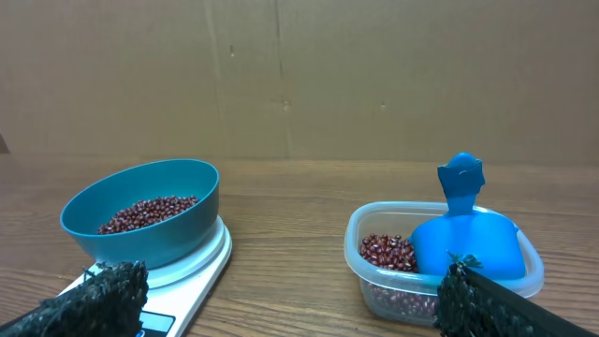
Looking at this photo, what's the depth of the scale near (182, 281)? Roughly is fine. 318 mm
Compute the distance from the fingertips to the small blue scoop. Roughly is fine. 199 mm
Could you tell me the side and height adjustment to line the gripper up with the scale? Roughly is fine. 122 mm to the left, then 170 mm down
Compute the distance from the fingertips to the bowl near (156, 243). Roughly is fine. 241 mm
